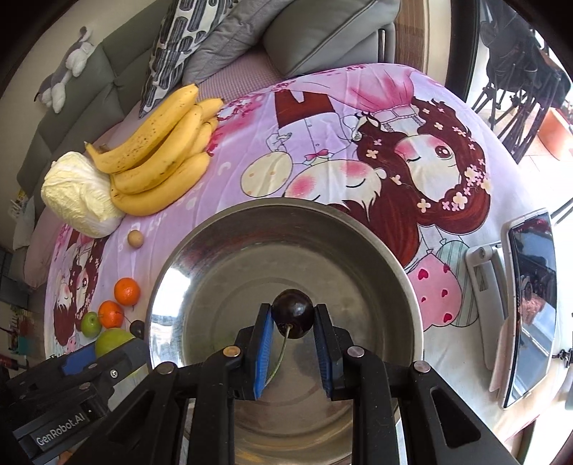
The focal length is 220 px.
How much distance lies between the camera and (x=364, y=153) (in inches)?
7.95

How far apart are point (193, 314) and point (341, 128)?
0.263 metres

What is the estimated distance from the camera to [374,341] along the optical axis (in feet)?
0.483

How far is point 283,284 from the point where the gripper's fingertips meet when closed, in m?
0.057

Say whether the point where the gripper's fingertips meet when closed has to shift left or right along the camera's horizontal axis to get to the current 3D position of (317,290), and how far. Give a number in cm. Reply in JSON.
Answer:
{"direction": "right", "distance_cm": 2.1}

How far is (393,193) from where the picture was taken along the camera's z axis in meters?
0.180

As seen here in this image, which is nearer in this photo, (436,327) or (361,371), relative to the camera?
(361,371)

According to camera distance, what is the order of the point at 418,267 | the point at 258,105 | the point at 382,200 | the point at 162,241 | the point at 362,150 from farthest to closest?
the point at 258,105 > the point at 162,241 > the point at 362,150 > the point at 382,200 > the point at 418,267

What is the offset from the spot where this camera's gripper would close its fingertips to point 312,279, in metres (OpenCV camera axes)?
(0.017, -0.014, 0.051)

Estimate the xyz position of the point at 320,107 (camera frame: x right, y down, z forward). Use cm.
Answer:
(4.1, -19.9, 25.2)

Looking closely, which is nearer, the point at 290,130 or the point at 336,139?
the point at 336,139

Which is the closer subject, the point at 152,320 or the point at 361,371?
the point at 361,371

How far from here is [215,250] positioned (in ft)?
0.662

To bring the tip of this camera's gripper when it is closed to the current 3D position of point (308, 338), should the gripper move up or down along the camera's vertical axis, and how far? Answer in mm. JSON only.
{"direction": "down", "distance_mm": 32}

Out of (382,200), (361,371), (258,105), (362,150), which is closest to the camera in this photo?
(361,371)

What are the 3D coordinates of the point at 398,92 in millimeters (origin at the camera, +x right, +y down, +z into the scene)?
(154, -228, 224)

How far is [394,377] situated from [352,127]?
25.4cm

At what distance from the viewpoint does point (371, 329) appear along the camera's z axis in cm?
15.2

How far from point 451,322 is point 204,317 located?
21.9cm

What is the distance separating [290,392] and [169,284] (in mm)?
147

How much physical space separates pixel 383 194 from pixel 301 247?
0.292 ft

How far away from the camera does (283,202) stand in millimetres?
176

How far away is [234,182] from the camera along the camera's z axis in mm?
232

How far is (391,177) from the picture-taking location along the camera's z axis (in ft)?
0.611

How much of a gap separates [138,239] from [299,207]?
0.733ft

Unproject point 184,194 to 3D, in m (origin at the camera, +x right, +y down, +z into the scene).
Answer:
(-0.145, -0.079, 0.268)

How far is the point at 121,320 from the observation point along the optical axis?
218mm
